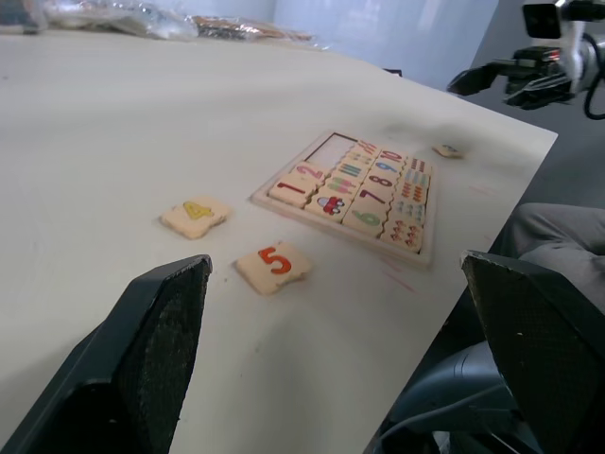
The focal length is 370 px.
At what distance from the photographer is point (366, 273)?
220mm

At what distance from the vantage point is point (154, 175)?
0.840 ft

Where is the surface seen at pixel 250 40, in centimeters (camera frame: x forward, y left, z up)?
(79.0, 11.6, 38.9)

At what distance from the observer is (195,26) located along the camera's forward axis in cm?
66.2

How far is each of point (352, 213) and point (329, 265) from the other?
64 millimetres

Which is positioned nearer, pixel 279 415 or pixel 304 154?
pixel 279 415

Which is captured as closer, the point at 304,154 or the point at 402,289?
the point at 402,289

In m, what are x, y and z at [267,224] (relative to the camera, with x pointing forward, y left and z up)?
(0.240, 0.024, 0.000)

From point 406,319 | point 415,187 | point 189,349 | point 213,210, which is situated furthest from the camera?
point 415,187

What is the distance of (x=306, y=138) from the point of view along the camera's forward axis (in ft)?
1.267

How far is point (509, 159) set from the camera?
1.657 feet

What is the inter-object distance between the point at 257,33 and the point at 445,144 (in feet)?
1.726

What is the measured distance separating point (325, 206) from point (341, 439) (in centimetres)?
16.1

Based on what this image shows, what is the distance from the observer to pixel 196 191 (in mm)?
251

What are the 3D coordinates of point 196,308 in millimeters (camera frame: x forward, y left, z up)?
(92, 27, -21)

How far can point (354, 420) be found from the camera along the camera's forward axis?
142mm

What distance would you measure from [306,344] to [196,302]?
86 mm

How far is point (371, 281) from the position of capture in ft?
0.706

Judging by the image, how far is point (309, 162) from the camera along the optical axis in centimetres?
33.4

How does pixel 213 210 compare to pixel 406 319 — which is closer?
pixel 406 319

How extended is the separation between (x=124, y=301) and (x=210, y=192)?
192mm

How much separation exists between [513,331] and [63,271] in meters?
0.177

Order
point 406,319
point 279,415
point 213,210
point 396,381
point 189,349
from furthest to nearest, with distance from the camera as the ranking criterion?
point 213,210, point 406,319, point 396,381, point 279,415, point 189,349
